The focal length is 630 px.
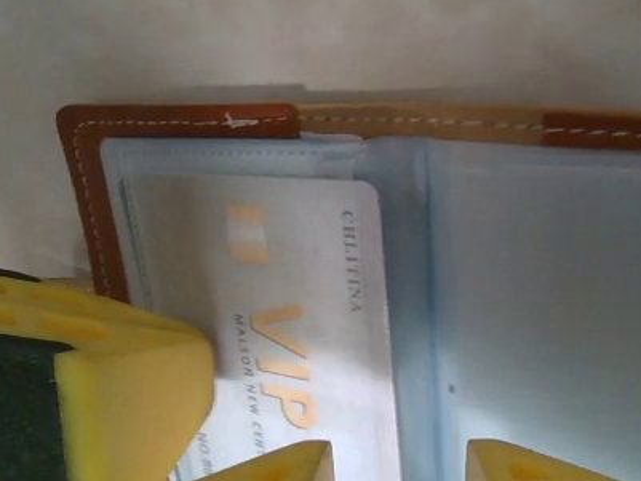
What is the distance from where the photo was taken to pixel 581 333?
0.094 meters

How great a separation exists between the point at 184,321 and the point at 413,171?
0.060 m

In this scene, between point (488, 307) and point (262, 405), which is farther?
point (262, 405)

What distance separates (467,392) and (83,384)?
0.195 feet

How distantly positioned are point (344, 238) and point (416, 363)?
2.5 centimetres

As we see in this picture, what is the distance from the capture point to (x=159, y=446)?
0.357 feet

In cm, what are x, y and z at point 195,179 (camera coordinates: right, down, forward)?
(-2.3, -1.1, 11.9)

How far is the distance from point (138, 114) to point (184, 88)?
0.012 metres

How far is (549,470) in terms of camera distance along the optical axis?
76mm

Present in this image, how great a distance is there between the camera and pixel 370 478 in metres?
0.119

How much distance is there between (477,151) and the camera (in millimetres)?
95

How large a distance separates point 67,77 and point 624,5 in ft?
0.364

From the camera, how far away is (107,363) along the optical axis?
9.5 cm

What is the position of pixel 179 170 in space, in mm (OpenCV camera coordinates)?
(-26, -13, 121)

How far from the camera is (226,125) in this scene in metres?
0.119

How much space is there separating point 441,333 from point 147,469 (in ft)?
0.174

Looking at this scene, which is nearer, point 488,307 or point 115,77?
point 488,307

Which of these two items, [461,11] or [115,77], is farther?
[115,77]

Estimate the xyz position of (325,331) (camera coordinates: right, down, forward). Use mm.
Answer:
(1, 16, 113)

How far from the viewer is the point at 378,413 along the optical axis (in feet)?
0.370

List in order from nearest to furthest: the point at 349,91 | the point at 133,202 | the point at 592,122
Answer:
the point at 592,122 → the point at 349,91 → the point at 133,202

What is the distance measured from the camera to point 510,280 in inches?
3.81

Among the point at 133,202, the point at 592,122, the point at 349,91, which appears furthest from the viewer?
the point at 133,202
